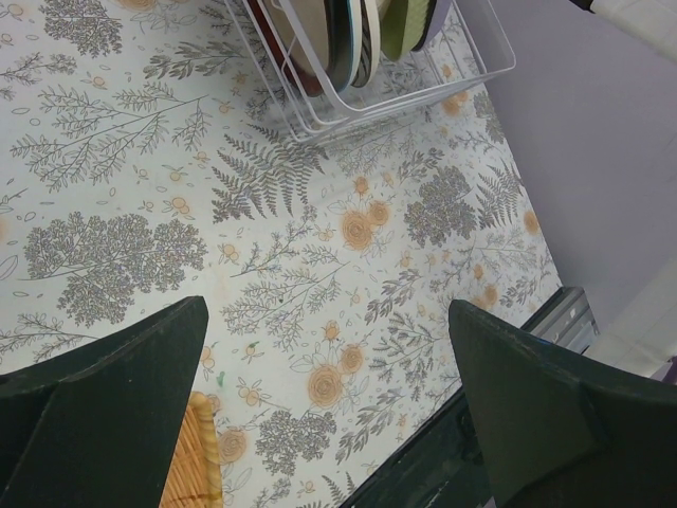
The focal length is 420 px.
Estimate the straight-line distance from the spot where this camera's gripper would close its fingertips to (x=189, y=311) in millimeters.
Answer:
47

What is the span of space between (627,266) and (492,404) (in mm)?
695

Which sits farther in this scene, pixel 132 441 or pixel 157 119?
pixel 157 119

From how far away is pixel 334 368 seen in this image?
42.3cm

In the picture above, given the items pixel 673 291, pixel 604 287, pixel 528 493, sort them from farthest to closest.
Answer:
pixel 604 287 > pixel 673 291 > pixel 528 493

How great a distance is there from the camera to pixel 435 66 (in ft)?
1.99

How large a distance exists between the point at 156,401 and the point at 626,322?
0.44m

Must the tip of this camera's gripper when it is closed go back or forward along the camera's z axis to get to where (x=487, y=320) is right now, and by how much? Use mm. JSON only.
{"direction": "back", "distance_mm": 31}

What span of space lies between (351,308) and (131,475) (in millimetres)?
360

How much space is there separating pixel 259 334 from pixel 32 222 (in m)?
0.20

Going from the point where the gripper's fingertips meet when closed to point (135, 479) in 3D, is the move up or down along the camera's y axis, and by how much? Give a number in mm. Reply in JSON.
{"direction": "down", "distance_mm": 35}

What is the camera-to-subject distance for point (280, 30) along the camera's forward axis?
1.264 feet

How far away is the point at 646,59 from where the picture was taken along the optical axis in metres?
0.54

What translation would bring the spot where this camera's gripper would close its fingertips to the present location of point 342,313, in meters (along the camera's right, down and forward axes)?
(0.014, 0.041, 0.291)

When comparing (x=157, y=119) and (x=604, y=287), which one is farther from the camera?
(x=604, y=287)

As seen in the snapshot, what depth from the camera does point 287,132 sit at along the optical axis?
1.443ft

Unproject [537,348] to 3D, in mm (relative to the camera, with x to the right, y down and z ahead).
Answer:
(49, 21, 97)

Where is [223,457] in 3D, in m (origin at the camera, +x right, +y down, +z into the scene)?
(-0.090, 0.169, 0.348)

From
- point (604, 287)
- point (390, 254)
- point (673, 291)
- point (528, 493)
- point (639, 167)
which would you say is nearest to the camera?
point (528, 493)

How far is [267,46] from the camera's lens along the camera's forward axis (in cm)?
38.3

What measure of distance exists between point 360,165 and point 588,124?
388 millimetres

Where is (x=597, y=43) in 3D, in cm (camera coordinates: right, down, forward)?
(37.5, -30.0, 57.5)

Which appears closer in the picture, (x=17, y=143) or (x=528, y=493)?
(x=528, y=493)

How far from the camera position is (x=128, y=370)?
93mm

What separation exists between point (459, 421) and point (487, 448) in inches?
17.02

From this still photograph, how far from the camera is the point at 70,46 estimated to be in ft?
1.10

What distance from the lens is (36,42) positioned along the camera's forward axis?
1.057 ft
